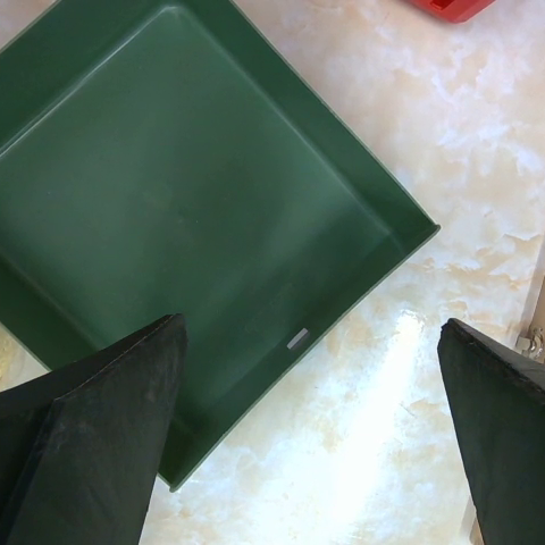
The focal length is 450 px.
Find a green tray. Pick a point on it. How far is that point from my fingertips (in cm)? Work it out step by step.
Where the fingertips would meet: at (309, 330), depth ≈ 14.9 cm
Green tray: at (140, 167), depth ≈ 25.9 cm
Forward = object depth − fingertip depth = 25.9 − 14.9 = 11.0 cm
Right of the fingertips ≈ -9.9 cm
Down from the fingertips ≈ -8.1 cm
Total distance = √(forward² + right² + down²) = √(11.0² + (-9.9)² + (-8.1)²) = 16.9 cm
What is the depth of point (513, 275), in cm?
29.8
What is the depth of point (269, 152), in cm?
27.0
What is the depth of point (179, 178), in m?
0.263
